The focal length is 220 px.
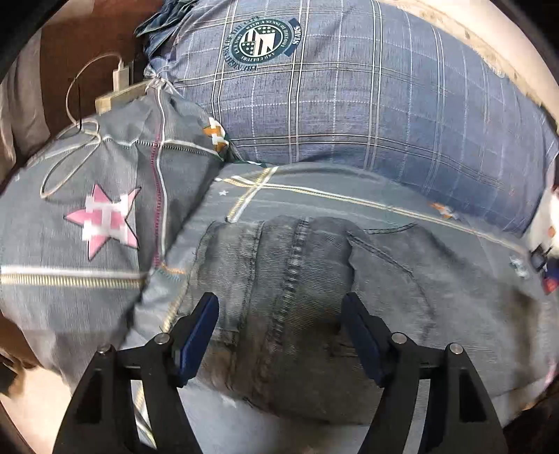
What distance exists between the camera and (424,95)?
0.28 meters

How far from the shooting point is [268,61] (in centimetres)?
30.7

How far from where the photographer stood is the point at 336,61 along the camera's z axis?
0.953 feet

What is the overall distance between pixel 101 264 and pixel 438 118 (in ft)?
1.96

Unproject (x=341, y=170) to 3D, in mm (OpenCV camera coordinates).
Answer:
(123, -135, 392)

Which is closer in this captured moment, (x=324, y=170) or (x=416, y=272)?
(x=416, y=272)

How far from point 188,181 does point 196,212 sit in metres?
0.05

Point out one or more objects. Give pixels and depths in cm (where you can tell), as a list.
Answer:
- round emblem (260, 42)
- pink star (105, 224): 18.0 cm

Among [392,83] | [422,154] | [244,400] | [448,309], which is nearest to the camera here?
[244,400]

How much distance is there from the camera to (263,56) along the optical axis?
0.30 metres

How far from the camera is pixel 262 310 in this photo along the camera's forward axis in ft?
0.56

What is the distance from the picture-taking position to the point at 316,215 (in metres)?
0.31

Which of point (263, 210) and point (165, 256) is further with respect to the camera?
point (263, 210)

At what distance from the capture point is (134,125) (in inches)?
10.30

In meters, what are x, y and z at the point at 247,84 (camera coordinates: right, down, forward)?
(-0.061, -0.302, 0.336)

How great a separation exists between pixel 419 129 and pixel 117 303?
556mm

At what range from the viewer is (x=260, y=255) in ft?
0.63

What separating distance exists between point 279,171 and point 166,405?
376 mm
